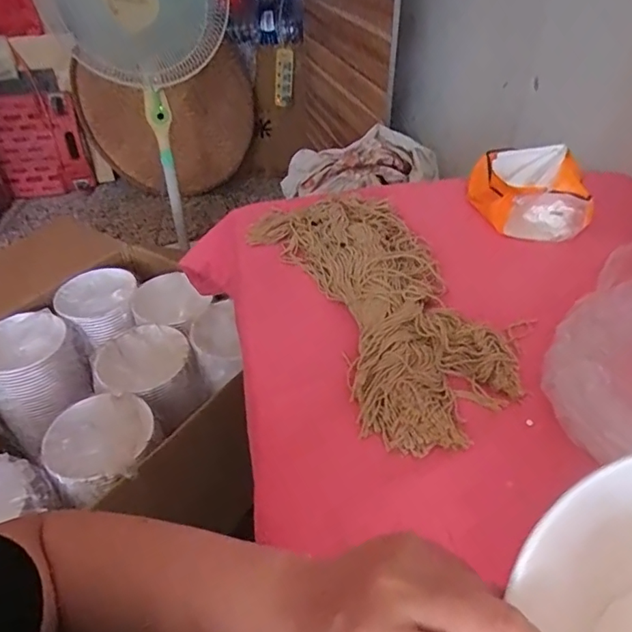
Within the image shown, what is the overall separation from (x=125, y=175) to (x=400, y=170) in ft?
5.16

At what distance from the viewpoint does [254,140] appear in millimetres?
2396

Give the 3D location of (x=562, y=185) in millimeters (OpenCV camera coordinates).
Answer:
(296, -157, 607)

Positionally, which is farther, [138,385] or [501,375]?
[138,385]

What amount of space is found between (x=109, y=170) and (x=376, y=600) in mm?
2488

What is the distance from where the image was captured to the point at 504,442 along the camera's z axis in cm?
40.6

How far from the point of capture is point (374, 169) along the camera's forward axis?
47.76 inches

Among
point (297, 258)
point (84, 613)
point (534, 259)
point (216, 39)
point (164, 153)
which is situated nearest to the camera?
point (84, 613)

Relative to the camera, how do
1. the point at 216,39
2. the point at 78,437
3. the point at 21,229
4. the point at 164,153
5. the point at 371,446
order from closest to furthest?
the point at 371,446 → the point at 78,437 → the point at 216,39 → the point at 164,153 → the point at 21,229

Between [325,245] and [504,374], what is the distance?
0.25 meters

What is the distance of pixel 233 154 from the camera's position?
7.768 ft

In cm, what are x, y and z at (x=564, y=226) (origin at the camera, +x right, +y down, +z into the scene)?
(30.8, -11.1, 62.8)

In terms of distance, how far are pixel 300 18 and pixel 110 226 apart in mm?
1178

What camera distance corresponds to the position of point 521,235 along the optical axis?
64.1cm

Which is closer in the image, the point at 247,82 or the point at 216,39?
the point at 216,39

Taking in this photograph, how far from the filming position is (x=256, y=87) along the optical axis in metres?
2.23

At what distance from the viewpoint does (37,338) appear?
0.95m

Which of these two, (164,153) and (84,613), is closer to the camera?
(84,613)

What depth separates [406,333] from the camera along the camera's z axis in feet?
1.50

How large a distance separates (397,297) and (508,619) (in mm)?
340

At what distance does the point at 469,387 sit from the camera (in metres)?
0.45

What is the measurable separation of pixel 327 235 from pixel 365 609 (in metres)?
0.45

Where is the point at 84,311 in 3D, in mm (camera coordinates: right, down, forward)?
(-459, -9, 1004)
